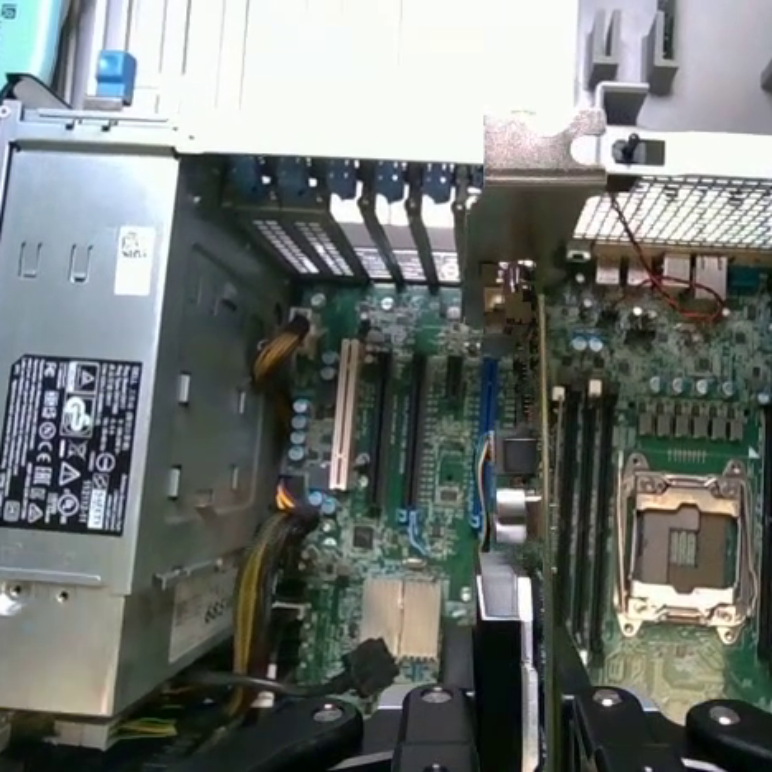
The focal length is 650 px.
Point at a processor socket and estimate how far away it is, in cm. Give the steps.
Position in the image: (685, 569)
Edges: (685, 623), (688, 475)
Span in the image = √((688 - 685)² + (623 - 475)²) = 148 px
Actual span ≈ 8.3 cm
Distance from the camera = focal length × actual span / span in the image = 650 × 8.3 / 148 = 36.5 cm
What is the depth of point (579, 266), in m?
0.377
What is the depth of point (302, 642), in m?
0.371
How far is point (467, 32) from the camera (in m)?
0.428
